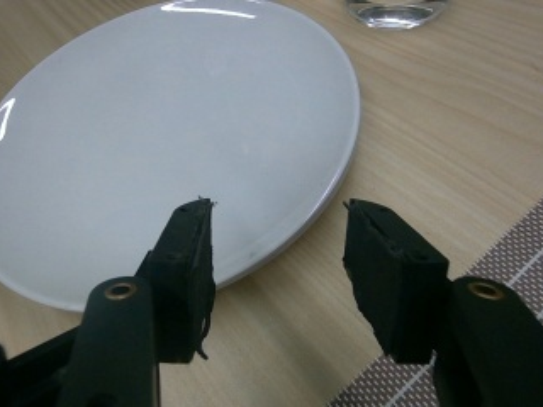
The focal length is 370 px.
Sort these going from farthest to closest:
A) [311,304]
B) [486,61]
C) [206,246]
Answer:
1. [486,61]
2. [311,304]
3. [206,246]

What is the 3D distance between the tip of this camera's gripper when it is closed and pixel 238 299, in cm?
5.3

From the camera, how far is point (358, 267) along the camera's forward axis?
0.092 meters

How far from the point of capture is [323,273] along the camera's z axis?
0.152 meters

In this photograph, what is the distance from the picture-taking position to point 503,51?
20.5 centimetres

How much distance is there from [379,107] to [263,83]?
6.4cm

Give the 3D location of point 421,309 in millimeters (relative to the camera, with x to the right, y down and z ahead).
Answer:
(29, 21, 73)

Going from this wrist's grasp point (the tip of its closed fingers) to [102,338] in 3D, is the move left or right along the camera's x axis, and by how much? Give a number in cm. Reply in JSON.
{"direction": "left", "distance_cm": 2.8}

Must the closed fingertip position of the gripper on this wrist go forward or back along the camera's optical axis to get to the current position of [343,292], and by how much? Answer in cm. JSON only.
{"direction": "forward", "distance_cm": 3.5}

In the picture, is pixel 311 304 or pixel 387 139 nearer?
pixel 311 304

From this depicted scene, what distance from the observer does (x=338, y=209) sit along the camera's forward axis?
167mm

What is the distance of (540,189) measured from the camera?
0.160 metres

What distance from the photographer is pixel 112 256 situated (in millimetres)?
161

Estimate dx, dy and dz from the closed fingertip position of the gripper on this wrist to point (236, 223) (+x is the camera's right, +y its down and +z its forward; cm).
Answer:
(-1.7, 0.2, 4.9)

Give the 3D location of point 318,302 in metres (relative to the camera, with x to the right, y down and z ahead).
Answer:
(0.018, 0.039, 0.146)

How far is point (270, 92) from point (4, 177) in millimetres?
148

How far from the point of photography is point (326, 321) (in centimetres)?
14.2

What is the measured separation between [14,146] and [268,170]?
143 mm

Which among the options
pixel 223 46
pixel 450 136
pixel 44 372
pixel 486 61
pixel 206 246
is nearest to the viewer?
pixel 44 372

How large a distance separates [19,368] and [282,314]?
0.100 metres

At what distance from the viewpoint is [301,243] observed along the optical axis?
16.1cm

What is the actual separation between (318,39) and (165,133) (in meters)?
0.096

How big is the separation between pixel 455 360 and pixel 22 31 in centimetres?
37.5

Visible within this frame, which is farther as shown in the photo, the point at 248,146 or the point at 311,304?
the point at 248,146

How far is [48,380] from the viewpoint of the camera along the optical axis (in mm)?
59

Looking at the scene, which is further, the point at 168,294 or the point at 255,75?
the point at 255,75

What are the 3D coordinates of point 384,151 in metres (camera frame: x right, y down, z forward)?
(0.054, -0.025, 0.180)
